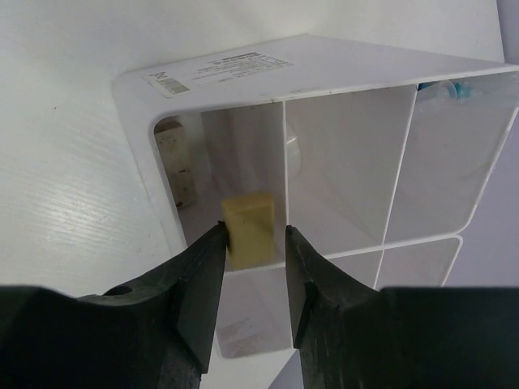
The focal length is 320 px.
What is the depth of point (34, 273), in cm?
19.1
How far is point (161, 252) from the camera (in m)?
0.24
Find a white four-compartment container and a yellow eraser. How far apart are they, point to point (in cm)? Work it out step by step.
White four-compartment container: pixel (203, 73), depth: about 15.3 cm
Yellow eraser: pixel (250, 217), depth: about 14.2 cm
Offset across the image: about 7.2 cm
Depth offset = 15.3 - 14.2 = 1.1 cm
Distance = sqrt(offset across the image^2 + depth offset^2) = sqrt(7.2^2 + 1.1^2) = 7.3 cm
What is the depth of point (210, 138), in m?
0.20
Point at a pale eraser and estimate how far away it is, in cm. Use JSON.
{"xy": [177, 166], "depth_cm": 19.4}
